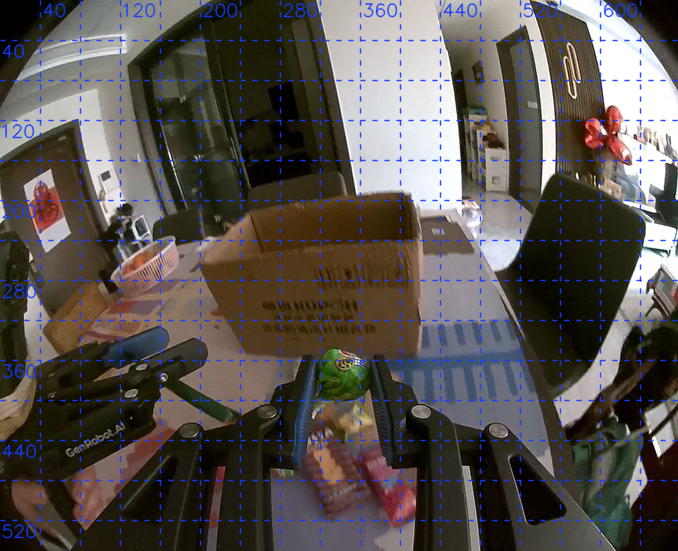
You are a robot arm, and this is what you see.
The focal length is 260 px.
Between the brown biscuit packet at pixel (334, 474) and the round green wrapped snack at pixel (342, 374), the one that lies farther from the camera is the brown biscuit packet.
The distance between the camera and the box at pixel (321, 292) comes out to 0.25 m.
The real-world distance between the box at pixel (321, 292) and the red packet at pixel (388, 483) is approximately 0.18 m.
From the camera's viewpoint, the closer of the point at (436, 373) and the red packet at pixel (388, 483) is the red packet at pixel (388, 483).
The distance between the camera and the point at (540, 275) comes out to 0.57 m.
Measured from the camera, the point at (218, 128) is 1.36 m away.
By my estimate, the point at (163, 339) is 0.16 m from the camera.
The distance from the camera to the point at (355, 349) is 0.30 m.
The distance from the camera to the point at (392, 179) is 1.31 m.
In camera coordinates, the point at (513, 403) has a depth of 0.21 m.
